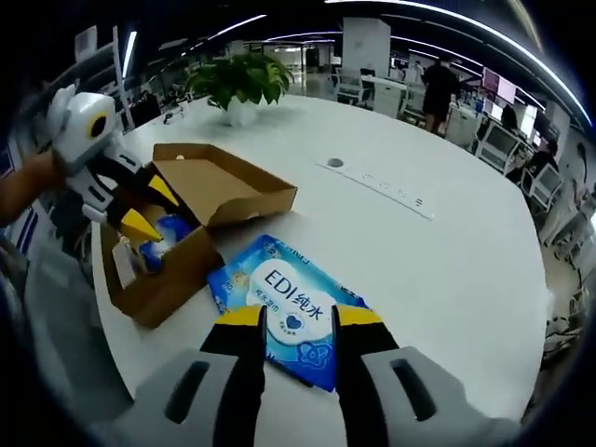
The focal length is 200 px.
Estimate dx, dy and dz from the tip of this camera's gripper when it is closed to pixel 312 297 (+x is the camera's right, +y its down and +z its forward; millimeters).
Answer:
(3, 27, 69)

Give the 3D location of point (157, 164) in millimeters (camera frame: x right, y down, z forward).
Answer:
(-297, -118, 325)

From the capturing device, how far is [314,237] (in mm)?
299

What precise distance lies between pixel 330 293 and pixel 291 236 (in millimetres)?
124

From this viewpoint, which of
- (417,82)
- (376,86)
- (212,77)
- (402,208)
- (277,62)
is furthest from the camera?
(417,82)

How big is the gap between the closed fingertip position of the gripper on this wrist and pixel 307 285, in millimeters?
81

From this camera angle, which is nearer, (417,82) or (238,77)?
(238,77)

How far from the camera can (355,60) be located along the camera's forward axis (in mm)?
3779

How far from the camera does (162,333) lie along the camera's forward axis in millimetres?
185

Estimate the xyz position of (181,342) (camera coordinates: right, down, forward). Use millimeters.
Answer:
(-151, 157, 182)

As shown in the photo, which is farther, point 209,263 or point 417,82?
point 417,82

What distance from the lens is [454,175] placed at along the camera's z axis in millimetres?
432

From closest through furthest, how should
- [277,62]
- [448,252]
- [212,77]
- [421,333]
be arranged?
[421,333], [448,252], [212,77], [277,62]

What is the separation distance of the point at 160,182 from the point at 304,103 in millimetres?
898

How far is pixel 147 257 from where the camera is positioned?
0.157 m

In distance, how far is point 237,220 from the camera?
9.14 inches

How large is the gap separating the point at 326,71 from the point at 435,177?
18.516 feet

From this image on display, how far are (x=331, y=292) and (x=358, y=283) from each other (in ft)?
0.196

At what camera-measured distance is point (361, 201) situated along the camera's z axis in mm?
352

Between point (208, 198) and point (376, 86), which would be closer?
point (208, 198)

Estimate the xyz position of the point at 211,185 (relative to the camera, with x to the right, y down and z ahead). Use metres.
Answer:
(-0.149, -0.059, 0.312)

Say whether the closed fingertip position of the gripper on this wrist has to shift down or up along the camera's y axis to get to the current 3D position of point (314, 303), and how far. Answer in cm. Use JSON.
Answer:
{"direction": "down", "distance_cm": 3.2}

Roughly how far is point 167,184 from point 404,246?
1.306 feet

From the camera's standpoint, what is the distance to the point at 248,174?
1.197ft

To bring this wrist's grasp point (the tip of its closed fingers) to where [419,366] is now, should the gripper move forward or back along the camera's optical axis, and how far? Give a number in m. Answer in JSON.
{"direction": "back", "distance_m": 0.086}

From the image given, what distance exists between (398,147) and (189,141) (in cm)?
72.7

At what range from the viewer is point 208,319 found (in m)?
0.209
